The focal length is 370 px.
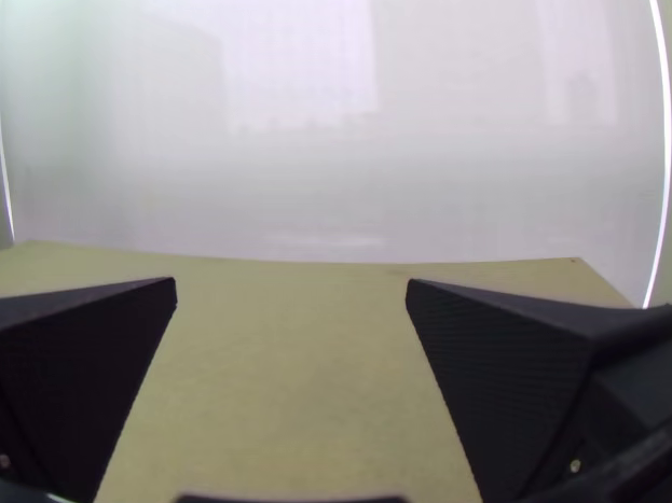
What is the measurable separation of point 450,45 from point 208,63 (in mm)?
470

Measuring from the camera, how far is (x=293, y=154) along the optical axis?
67.2 cm

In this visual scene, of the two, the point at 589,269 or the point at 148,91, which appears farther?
the point at 148,91

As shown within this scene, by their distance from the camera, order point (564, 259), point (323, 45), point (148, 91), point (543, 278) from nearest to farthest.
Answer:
point (543, 278)
point (564, 259)
point (323, 45)
point (148, 91)

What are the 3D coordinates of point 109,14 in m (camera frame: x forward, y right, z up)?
(0.627, -0.537, 0.555)

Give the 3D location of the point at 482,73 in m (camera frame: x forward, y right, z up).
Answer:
(0.564, 0.269, 0.301)

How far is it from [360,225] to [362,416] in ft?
1.508

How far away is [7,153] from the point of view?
2.718 feet

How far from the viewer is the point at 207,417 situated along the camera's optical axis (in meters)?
0.265

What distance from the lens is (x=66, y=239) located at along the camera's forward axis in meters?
0.863

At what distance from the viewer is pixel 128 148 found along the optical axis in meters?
0.731

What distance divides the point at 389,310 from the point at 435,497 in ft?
0.846

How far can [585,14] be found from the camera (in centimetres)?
47.9

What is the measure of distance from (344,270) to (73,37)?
89.8 centimetres

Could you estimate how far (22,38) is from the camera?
68.3 centimetres

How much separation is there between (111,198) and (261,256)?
1.366ft

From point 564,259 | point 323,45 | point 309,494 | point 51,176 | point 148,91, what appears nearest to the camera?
point 309,494

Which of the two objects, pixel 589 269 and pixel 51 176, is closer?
pixel 589 269

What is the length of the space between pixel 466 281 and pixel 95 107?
34.71 inches

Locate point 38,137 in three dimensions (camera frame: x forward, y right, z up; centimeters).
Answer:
(77.6, -85.5, 30.0)

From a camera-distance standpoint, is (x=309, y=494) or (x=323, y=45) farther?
(x=323, y=45)

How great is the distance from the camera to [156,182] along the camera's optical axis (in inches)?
29.33

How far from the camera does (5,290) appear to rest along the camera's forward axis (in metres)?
0.442
